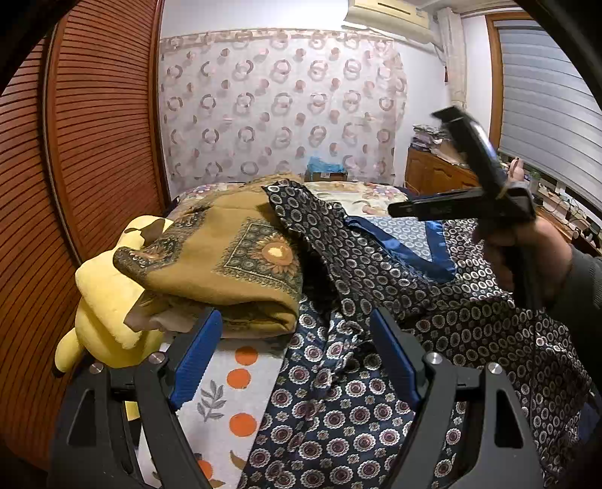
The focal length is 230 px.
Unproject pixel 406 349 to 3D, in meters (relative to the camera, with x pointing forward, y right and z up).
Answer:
(0.076, 0.042, -0.037)

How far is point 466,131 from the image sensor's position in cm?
15.0

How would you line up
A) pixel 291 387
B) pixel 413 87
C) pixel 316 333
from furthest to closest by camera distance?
pixel 413 87, pixel 316 333, pixel 291 387

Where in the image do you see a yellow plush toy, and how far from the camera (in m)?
(102, 309), 0.290 m

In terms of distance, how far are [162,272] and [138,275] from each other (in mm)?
27

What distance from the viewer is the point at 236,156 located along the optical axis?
6.621 ft

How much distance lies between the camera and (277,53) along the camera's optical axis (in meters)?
1.494

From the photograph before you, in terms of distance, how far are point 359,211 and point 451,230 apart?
2.540ft

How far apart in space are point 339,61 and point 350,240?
214.5 centimetres

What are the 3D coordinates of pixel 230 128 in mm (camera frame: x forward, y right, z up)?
(1866, -595, 1143)

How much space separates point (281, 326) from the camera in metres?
0.195

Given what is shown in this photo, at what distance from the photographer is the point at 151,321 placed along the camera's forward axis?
19.6 centimetres

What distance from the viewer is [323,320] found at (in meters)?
0.216

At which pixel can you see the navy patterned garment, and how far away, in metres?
(339, 414), 0.147 metres

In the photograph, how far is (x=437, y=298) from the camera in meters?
0.250

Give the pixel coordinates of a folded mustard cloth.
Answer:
(230, 263)

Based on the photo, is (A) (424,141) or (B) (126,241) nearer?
(B) (126,241)

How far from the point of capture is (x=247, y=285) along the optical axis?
196 mm

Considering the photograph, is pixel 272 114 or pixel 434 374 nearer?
pixel 434 374

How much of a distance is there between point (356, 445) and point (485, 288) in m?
0.285
